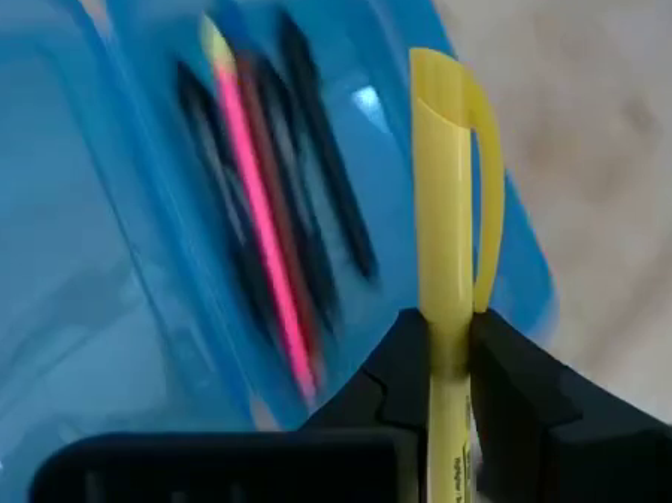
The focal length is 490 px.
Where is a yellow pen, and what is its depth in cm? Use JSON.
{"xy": [450, 105], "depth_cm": 8.9}
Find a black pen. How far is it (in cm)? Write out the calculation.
Position in the image: (294, 47)
Opposite edges: (283, 10), (366, 277)
Size in the image = sqrt((366 - 283)^2 + (277 - 10)^2) = 280 px
Actual size ≈ 14.9 cm
Depth = focal length * actual size / size in the image = 490 * 14.9 / 280 = 26.1 cm
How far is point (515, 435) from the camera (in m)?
0.070
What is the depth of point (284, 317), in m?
0.219
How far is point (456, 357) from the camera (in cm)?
9.9
